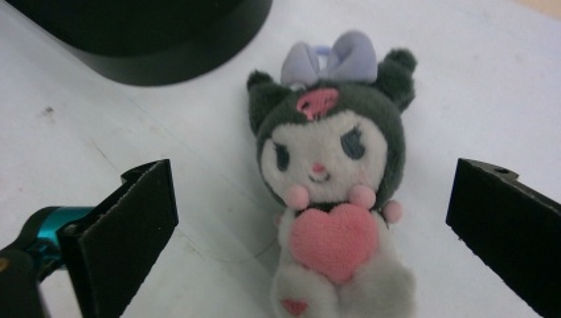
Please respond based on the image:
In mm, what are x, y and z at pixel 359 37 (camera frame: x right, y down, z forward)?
(34, -52, 125)

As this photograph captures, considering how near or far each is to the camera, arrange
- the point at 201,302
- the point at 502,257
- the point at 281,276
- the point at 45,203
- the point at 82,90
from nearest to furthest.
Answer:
1. the point at 502,257
2. the point at 281,276
3. the point at 201,302
4. the point at 45,203
5. the point at 82,90

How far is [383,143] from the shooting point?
10.6 cm

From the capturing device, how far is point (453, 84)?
0.551 ft

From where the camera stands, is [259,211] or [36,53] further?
[36,53]

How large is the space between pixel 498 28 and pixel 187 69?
0.636 feet

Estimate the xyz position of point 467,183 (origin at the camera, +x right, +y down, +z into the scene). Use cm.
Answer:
(5.5, 0.7, 8.5)

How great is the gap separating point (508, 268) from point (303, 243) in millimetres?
55

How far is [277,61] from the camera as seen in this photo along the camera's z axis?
0.599ft

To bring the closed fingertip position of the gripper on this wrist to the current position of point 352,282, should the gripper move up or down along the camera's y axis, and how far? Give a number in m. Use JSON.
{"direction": "down", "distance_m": 0.031}

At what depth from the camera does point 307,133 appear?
110 mm

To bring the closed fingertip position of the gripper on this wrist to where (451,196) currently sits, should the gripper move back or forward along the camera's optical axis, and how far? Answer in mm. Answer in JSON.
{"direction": "back", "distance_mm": 21}

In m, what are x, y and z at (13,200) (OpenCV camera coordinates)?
(-0.153, 0.024, 0.165)

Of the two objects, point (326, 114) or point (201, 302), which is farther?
point (201, 302)

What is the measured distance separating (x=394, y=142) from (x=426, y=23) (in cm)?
12.1

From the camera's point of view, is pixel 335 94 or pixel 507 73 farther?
pixel 507 73

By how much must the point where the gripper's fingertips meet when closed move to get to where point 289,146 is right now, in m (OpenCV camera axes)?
(-0.005, -0.011, 0.001)

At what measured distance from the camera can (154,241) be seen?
0.078m

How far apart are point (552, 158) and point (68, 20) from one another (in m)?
0.318

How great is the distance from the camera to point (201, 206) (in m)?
0.154

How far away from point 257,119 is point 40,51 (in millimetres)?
177

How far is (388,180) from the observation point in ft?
0.357

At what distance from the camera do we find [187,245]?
0.485 ft

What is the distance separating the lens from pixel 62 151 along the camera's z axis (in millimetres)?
173

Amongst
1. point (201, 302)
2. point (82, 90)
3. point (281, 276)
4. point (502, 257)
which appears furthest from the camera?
point (82, 90)

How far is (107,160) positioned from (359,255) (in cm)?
15.1

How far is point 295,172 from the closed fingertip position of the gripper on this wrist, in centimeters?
0.4
